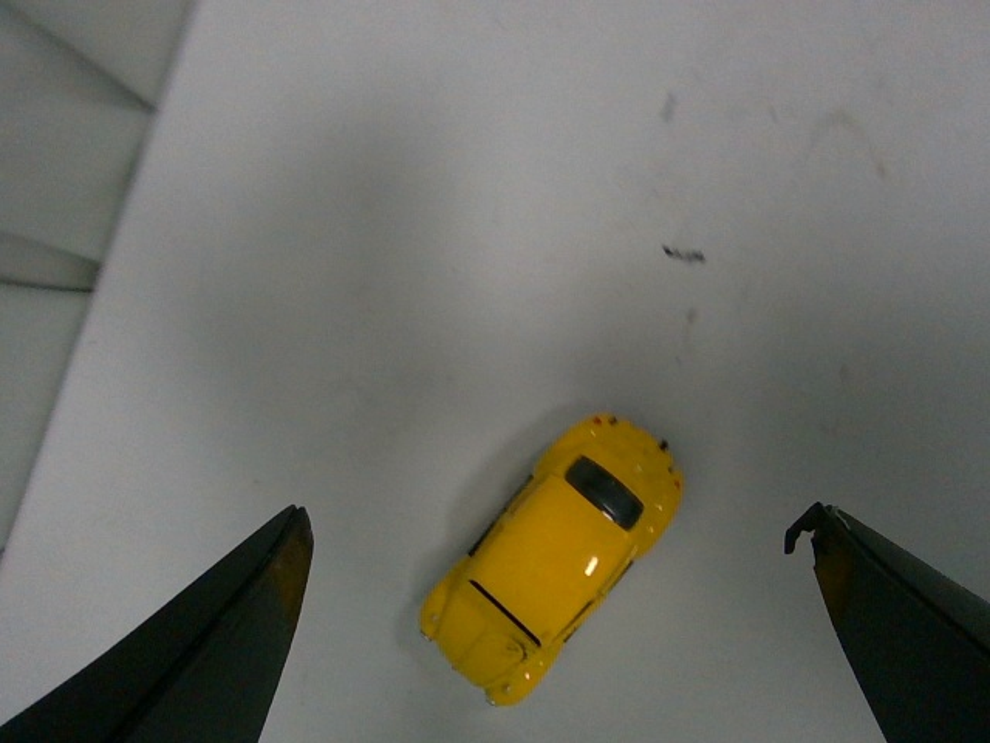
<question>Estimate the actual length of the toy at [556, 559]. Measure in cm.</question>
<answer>9.7 centimetres</answer>
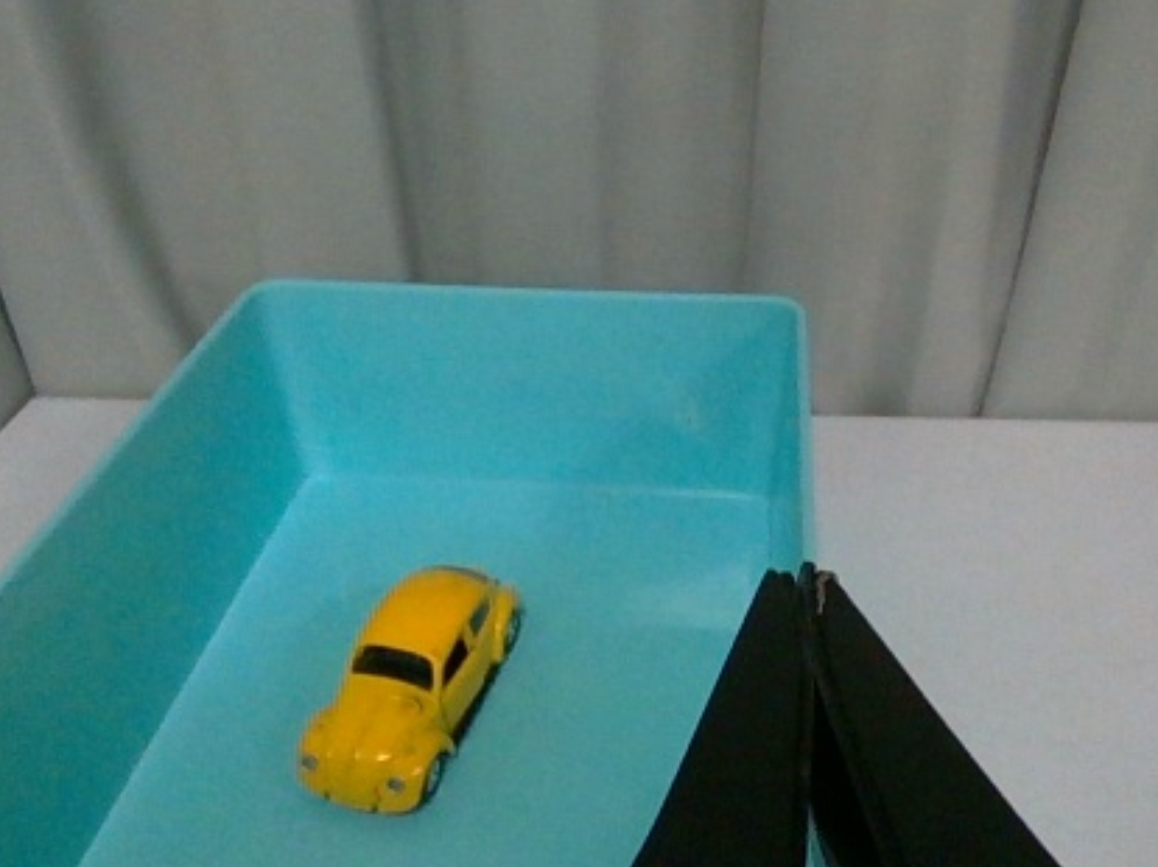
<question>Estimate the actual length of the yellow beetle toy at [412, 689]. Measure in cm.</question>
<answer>9.1 centimetres</answer>
